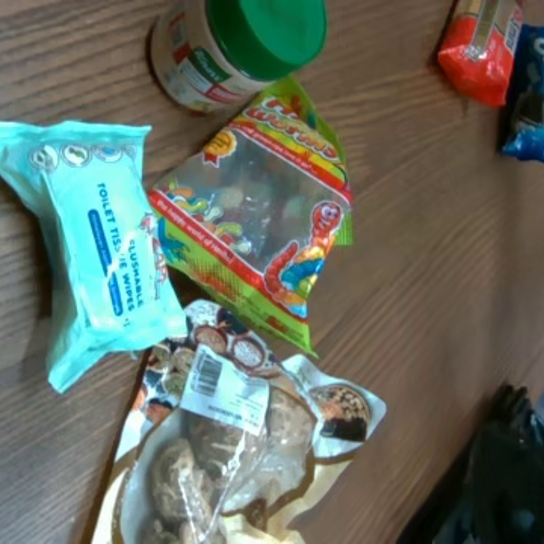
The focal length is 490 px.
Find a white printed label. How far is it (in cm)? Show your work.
Location: (224, 395)
Endpoints: (189, 375), (266, 403)
Span in pixels = √((266 − 189)² + (403 − 375)²) = 82 px
Physical span ≈ 4.6 cm
Distance = focal length × physical span / span in pixels = 490 × 4.6 / 82 = 27.5 cm
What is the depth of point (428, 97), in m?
0.491
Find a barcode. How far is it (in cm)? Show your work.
Location: (210, 367)
Endpoints: (202, 394), (212, 357)
Span in pixels = √((212 − 202)² + (394 − 357)²) = 38 px
Physical span ≈ 2.1 cm
Distance = focal length × physical span / span in pixels = 490 × 2.1 / 38 = 27.1 cm
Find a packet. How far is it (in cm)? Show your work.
Location: (67, 163)
Endpoints: (60, 124), (128, 349)
Span in pixels = √((128 − 60)² + (349 − 124)²) = 235 px
Physical span ≈ 11.3 cm
Distance = focal length × physical span / span in pixels = 490 × 11.3 / 235 = 23.6 cm
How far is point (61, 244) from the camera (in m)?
0.220
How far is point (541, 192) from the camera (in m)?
0.654
